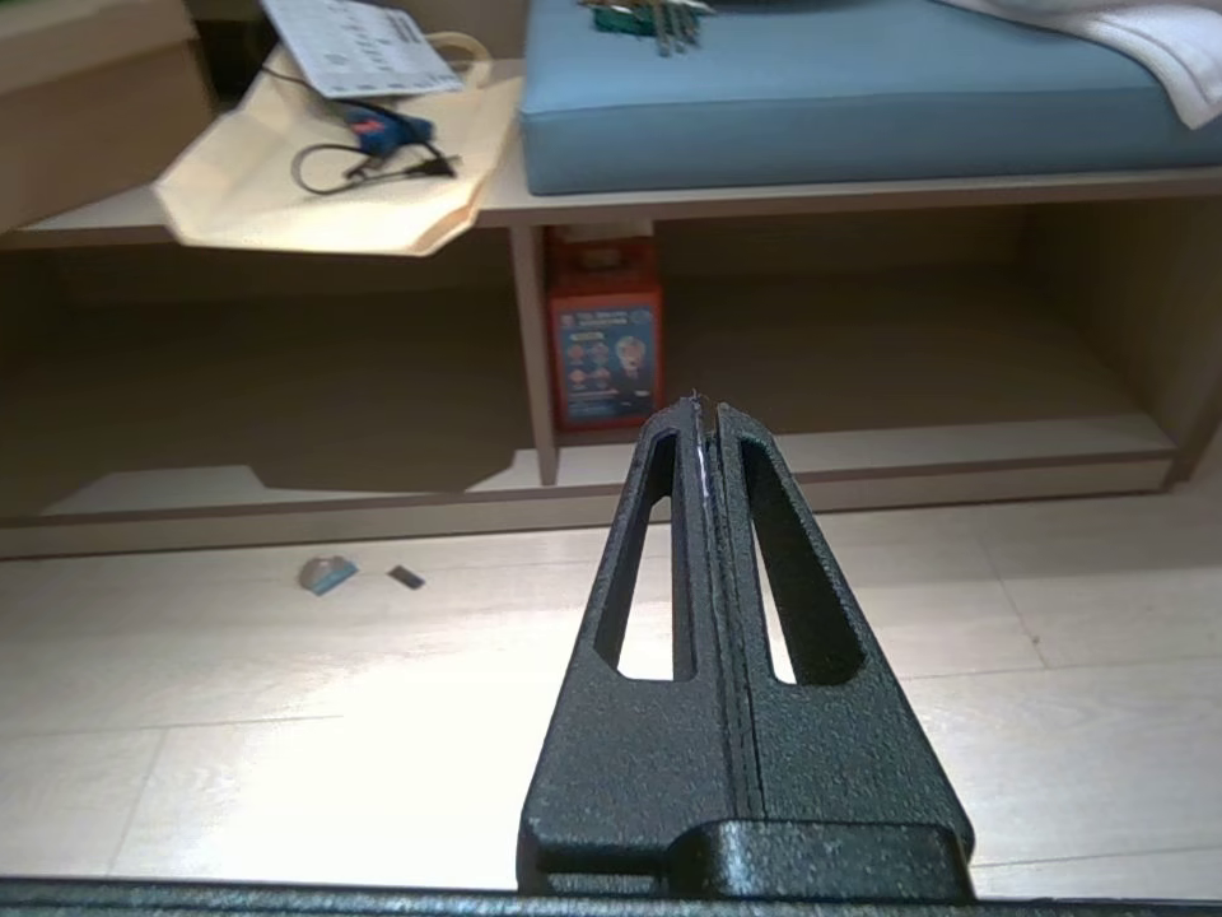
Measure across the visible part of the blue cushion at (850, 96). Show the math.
Physical size ≈ 60.0 cm
Opposite edges: (525, 96), (1166, 96)
Size in the image = 1166 - 525 = 641 px
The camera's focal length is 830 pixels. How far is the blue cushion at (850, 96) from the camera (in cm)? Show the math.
Depth = focal length · physical size / size in the image = 830 · 60.0 / 641 = 77.7 cm
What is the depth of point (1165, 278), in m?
1.03
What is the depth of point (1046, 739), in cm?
81.4
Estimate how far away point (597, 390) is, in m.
1.03
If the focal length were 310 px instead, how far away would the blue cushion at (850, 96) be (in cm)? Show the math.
Depth = focal length · physical size / size in the image = 310 · 60.0 / 641 = 29.0 cm
